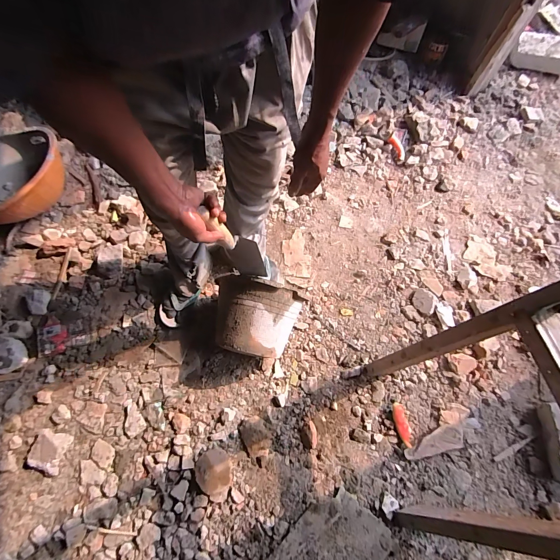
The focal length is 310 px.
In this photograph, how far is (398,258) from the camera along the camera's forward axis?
1115mm

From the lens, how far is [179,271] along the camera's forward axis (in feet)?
3.08

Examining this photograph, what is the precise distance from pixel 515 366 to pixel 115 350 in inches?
49.11

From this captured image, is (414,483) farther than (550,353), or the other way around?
(414,483)

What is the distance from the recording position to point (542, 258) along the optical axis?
1.11 m

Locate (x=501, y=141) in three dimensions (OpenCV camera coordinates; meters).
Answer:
(0.938, -0.585, 1.305)

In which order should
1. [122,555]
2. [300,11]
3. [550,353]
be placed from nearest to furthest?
[300,11], [550,353], [122,555]

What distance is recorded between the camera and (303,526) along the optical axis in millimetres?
752

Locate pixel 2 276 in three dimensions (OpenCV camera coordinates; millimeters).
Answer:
(-945, -13, 1047)

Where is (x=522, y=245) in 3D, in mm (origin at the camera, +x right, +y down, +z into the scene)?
(897, -128, 1139)

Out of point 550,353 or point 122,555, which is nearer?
point 550,353

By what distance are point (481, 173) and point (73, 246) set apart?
159.3cm

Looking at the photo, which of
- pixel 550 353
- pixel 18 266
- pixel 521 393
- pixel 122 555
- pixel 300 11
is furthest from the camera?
pixel 18 266

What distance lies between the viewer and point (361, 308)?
1.04 m

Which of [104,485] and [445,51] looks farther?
[445,51]

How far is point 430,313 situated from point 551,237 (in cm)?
58.6

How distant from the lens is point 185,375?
920 mm

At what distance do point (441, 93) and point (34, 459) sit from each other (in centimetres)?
196.2

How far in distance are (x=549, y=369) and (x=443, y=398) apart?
0.44m

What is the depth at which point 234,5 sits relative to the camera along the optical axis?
0.859 ft

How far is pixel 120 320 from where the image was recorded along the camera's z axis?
992mm

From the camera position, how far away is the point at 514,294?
1.07 meters

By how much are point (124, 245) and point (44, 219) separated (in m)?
0.34
